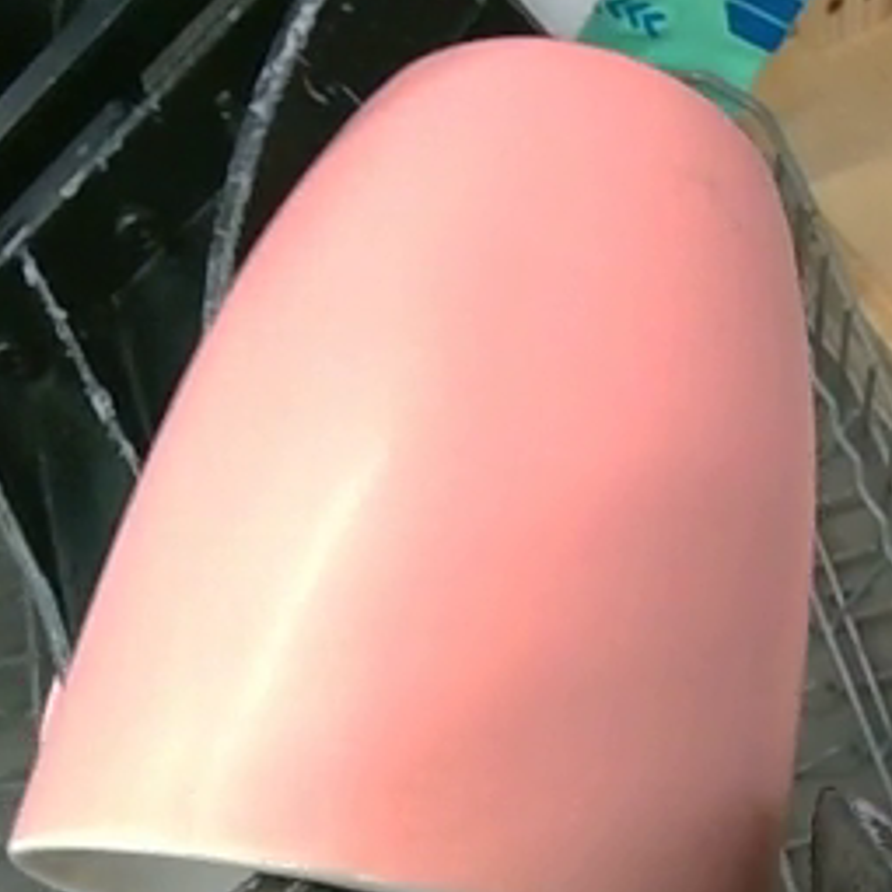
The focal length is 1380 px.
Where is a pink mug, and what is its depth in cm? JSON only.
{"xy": [442, 638], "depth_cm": 12.3}
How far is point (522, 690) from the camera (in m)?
0.123
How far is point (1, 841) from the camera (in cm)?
56.2
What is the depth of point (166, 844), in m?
0.119
